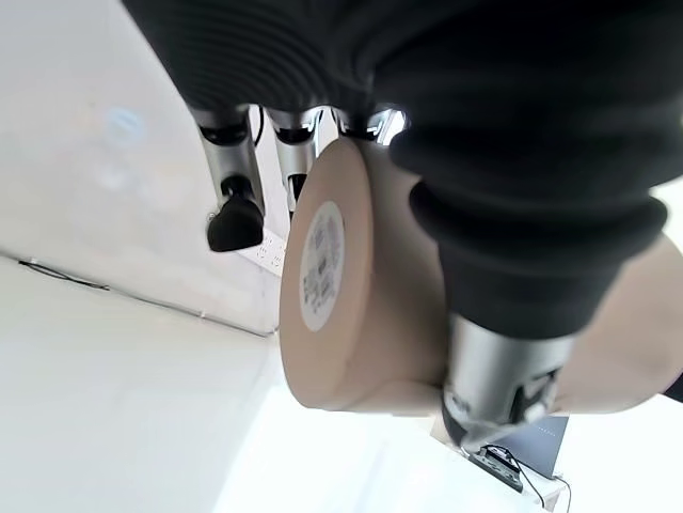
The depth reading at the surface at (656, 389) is 4.7 in.
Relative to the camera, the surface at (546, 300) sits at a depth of 2.5 in.
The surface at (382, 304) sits 3.3 in from the camera.
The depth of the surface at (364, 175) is 3.5 in.
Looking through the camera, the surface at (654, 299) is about 4.4 in away.
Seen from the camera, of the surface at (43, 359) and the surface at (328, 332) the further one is the surface at (43, 359).
